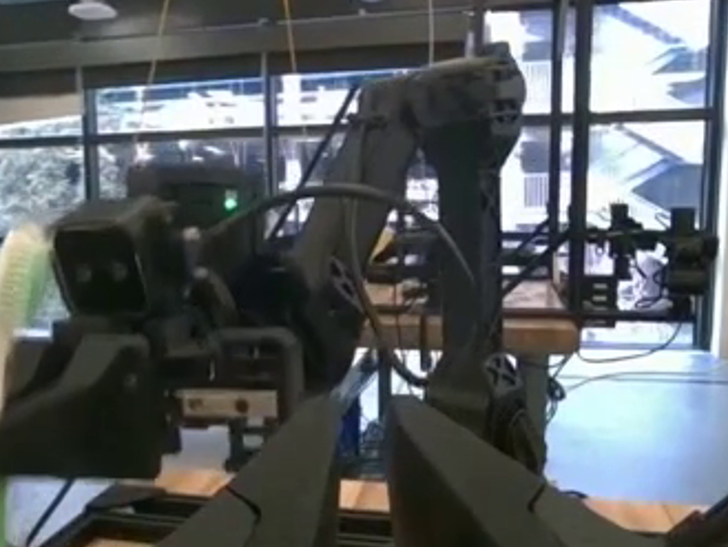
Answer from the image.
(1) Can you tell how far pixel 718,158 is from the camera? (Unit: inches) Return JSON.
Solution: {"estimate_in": 173.0}
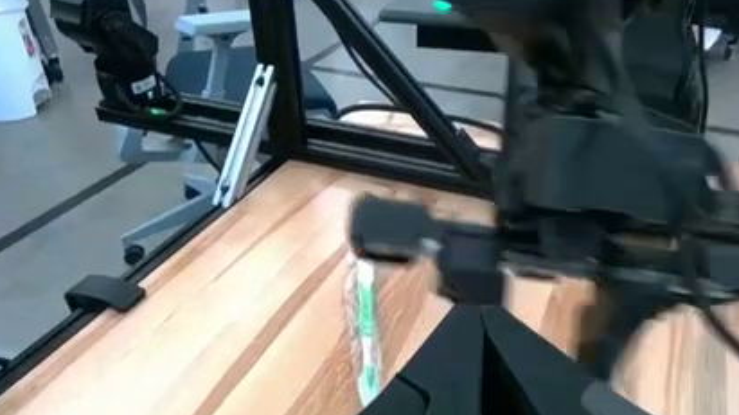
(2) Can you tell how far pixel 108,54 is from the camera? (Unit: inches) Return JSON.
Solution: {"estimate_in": 28.0}
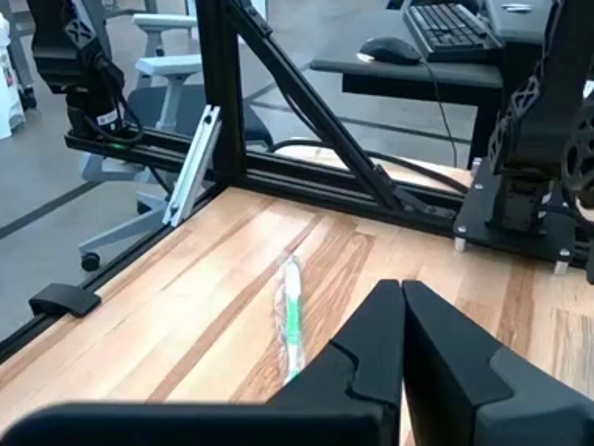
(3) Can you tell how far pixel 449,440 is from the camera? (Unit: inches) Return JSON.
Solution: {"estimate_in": 2.6}
